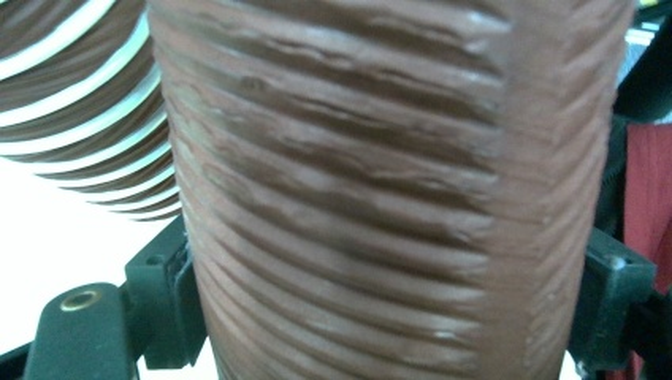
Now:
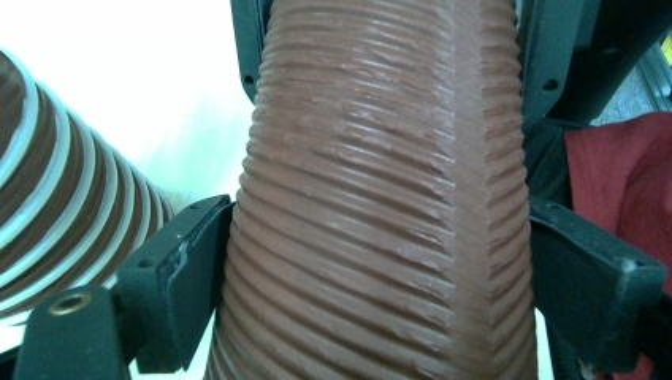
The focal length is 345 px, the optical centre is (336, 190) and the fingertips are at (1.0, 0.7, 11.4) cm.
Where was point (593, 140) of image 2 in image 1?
[660, 134]
